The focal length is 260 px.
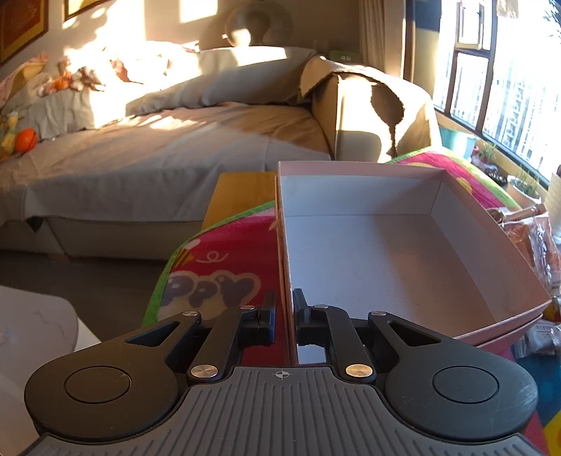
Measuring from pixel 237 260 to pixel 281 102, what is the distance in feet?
3.37

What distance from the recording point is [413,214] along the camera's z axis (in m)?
0.28

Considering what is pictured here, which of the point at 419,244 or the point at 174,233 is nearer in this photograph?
the point at 419,244

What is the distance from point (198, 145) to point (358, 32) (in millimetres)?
1024

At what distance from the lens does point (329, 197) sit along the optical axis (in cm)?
26.6

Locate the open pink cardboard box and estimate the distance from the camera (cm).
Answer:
(491,245), 17.7 cm

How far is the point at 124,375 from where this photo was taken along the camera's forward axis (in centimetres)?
5.2

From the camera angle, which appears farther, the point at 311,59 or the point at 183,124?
the point at 311,59

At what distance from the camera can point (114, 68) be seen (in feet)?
2.96

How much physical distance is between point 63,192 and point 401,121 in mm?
1042

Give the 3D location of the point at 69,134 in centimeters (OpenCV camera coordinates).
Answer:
(-116.0, -53.9, 101.3)

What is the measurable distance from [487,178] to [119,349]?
597mm

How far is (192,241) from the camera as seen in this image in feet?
0.85

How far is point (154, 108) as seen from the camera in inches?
41.60

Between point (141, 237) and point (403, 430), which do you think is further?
point (141, 237)

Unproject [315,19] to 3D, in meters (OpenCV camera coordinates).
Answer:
(0.171, -1.057, 0.979)

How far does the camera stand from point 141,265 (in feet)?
2.90

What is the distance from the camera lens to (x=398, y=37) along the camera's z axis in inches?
27.42
